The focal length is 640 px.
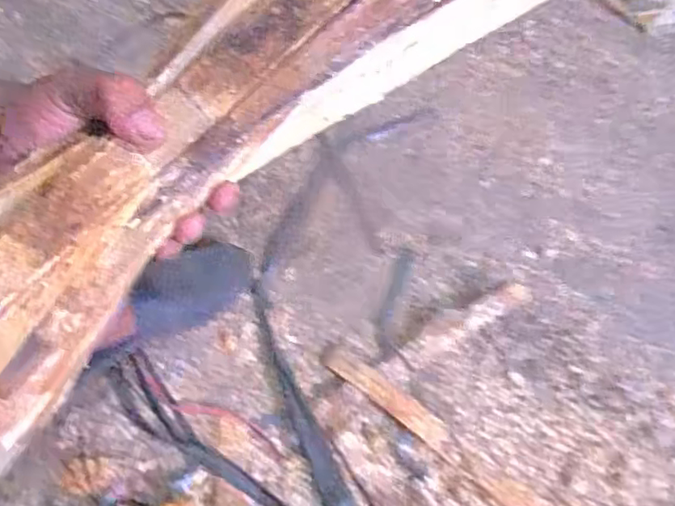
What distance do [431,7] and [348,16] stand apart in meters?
0.057

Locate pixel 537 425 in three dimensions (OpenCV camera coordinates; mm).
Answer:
(228, 192, 753)

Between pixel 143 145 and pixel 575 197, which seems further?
pixel 575 197

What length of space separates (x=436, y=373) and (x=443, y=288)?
0.371ft

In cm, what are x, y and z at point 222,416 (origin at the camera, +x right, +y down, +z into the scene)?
(-13.5, 18.9, 77.7)

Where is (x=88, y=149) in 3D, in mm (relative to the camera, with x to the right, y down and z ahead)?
(-126, -53, 317)

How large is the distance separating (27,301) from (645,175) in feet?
2.726

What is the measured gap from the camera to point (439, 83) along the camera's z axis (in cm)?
97.8

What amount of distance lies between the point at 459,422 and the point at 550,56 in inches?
23.10

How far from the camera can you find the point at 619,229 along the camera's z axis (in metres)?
0.847

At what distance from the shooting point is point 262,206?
902mm

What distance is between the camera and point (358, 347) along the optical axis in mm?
808

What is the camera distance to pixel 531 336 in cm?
79.8

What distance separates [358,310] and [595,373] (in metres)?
0.290

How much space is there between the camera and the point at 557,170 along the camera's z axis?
890 mm

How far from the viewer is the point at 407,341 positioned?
2.627 ft

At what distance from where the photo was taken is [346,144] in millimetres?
935

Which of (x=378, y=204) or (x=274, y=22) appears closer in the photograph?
(x=274, y=22)

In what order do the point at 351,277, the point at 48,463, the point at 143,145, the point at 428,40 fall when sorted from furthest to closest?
the point at 351,277
the point at 48,463
the point at 428,40
the point at 143,145

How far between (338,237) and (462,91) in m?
0.314

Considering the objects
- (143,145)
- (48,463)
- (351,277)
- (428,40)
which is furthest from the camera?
(351,277)

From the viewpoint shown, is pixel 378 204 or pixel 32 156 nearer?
pixel 32 156

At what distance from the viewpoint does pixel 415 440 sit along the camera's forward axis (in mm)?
747
